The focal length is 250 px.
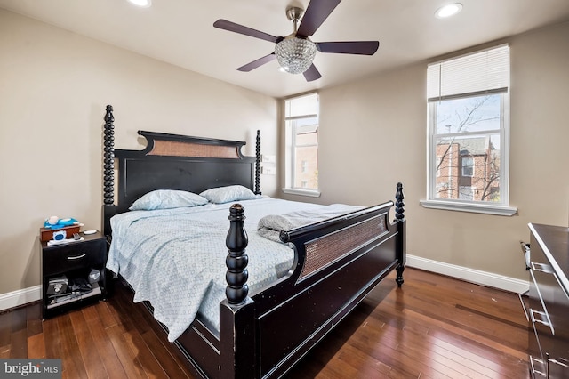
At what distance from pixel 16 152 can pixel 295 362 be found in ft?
9.57

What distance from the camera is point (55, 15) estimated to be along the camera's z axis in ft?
7.37

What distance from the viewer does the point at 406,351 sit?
5.75 feet

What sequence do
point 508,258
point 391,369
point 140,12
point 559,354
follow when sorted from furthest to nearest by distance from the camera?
point 508,258 → point 140,12 → point 391,369 → point 559,354

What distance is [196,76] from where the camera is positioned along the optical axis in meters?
3.48

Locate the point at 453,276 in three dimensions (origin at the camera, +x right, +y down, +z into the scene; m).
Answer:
(2.01, 1.03, 2.97)

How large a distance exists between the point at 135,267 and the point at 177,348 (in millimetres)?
756

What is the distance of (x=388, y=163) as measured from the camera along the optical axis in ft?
11.3

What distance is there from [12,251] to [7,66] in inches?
64.6

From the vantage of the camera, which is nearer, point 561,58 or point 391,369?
point 391,369

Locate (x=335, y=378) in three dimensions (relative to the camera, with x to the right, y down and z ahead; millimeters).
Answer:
(312, 1152, 1526)

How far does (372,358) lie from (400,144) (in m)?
2.57

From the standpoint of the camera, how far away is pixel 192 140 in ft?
11.2

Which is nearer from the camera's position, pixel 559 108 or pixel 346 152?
pixel 559 108

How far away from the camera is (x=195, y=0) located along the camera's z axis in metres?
2.02

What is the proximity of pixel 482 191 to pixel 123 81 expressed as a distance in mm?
4251

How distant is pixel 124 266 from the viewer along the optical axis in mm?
2123

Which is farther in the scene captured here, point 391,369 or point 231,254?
point 391,369

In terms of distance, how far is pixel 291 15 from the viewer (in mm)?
2129

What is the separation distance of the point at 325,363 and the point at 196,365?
2.76 ft

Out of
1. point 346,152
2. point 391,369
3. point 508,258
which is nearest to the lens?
point 391,369

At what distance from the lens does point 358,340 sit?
6.15 feet

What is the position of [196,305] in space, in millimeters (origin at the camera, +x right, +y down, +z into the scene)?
(-442, 580, 1252)
